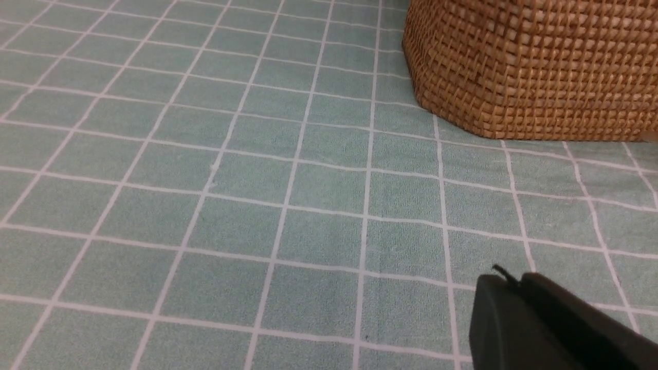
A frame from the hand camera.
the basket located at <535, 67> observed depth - 30.2 cm.
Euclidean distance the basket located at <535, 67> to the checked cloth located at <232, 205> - 21.2 cm.
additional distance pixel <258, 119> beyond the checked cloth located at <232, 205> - 6.2 cm.
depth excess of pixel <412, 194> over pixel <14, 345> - 9.2 cm.
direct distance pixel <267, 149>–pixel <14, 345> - 17.3 cm.
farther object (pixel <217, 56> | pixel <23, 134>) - Pixel <217, 56>.
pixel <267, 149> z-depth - 31.1 cm.
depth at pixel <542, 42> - 29.2 cm.
